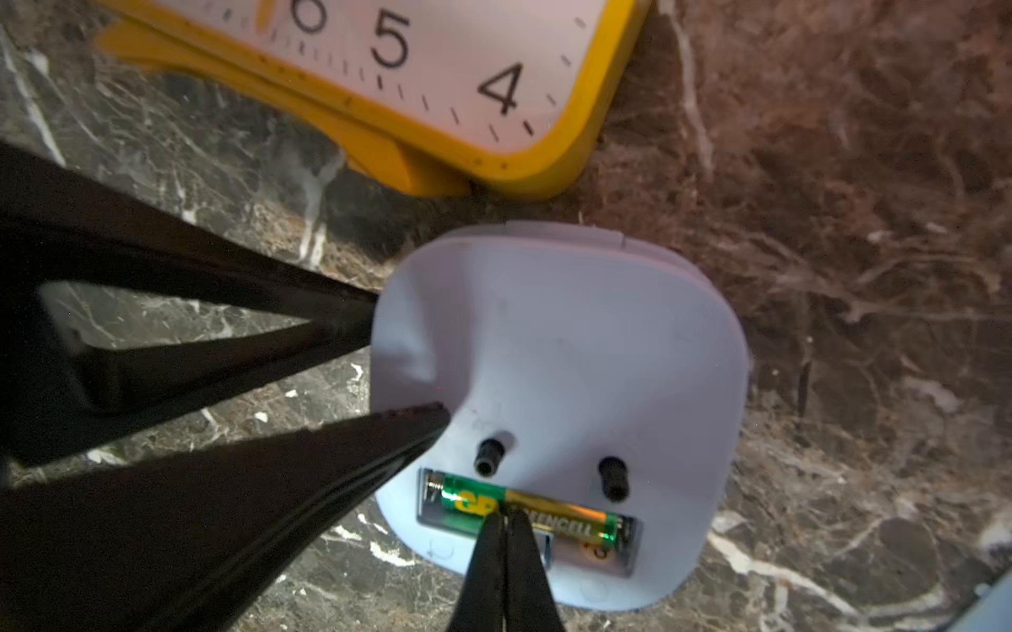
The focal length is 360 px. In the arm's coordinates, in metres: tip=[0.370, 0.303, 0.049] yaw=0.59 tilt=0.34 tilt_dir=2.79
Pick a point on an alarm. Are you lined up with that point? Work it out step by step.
Alarm: at (574, 356)
Where the gripper would land: (524, 450)
Gap right in the image ≈ 0.017 m
Gap up in the image ≈ 0.047 m
Image right, in the arm's axes = (cos(yaw), sin(yaw)) = (cos(0.59), sin(0.59)) = (0.831, 0.556)
Image up, in the arm's axes = (-sin(yaw), cos(yaw)) = (-0.556, 0.831)
Move = gap right × image right + gap up × image up = 0.017 × (0.831, 0.556) + 0.047 × (-0.556, 0.831) = (-0.012, 0.049) m
Target = tip + move = (0.370, 0.303) + (-0.012, 0.049) = (0.358, 0.352) m
Distance to move = √((-0.012)² + 0.049²) = 0.050 m
Lined up (within 0.02 m)? 0.050 ≥ 0.02, so no
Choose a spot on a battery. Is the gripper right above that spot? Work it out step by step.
Battery: at (568, 518)
Where the gripper would land: (524, 450)
Gap right in the image ≈ 0.016 m
Gap up in the image ≈ 0.005 m (as if seen from straight overhead; perspective puts the point's pixel below the landing spot)
Image right, in the arm's axes = (cos(yaw), sin(yaw)) = (cos(0.59), sin(0.59)) = (0.831, 0.556)
Image up, in the arm's axes = (-sin(yaw), cos(yaw)) = (-0.556, 0.831)
Move = gap right × image right + gap up × image up = 0.016 × (0.831, 0.556) + 0.005 × (-0.556, 0.831) = (0.011, 0.013) m
Target = tip + move = (0.370, 0.303) + (0.011, 0.013) = (0.381, 0.316) m
Distance to move = √(0.011² + 0.013²) = 0.017 m
Lined up (within 0.02 m)? 0.017 < 0.02, so yes
